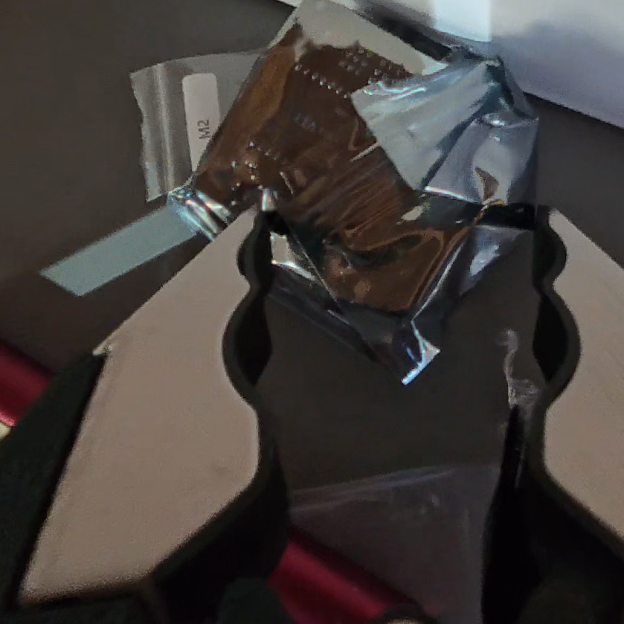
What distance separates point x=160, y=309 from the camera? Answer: roughly 0.106m
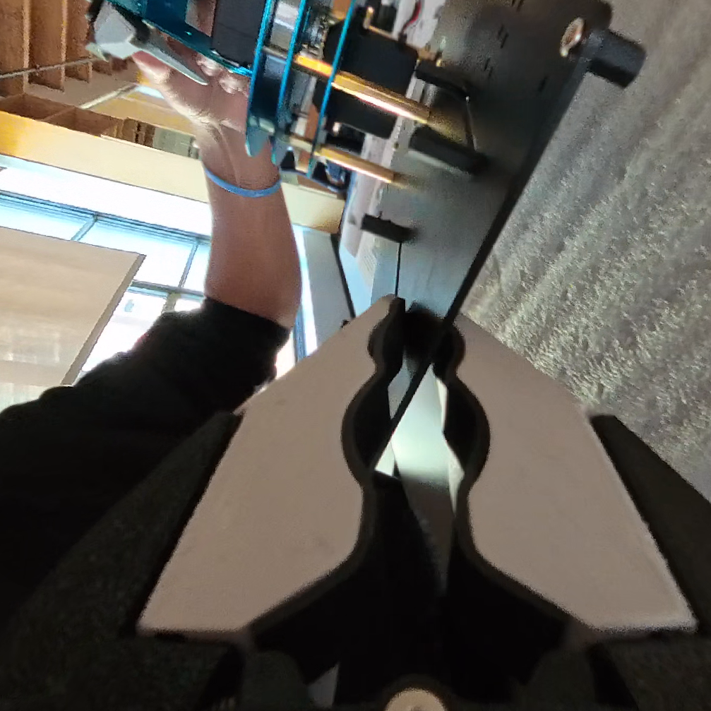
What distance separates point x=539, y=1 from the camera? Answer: roughly 0.103m
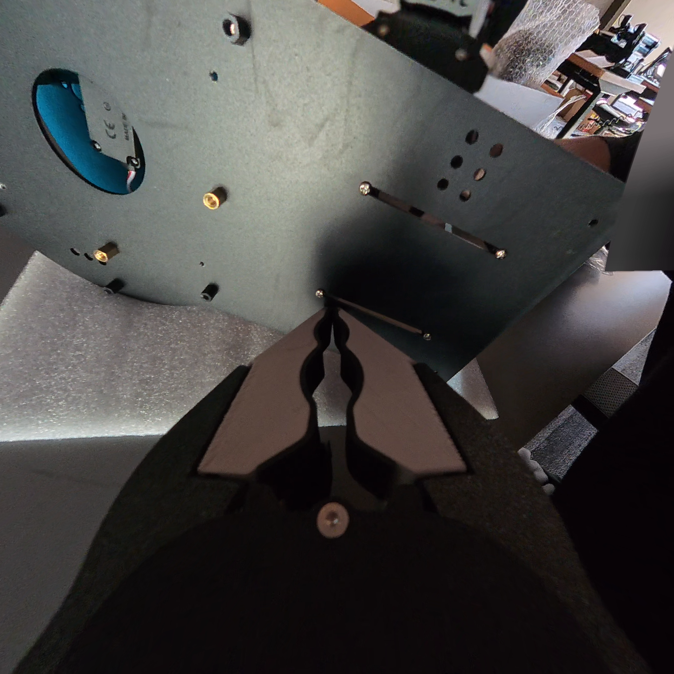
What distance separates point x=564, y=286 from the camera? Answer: roughly 0.313m
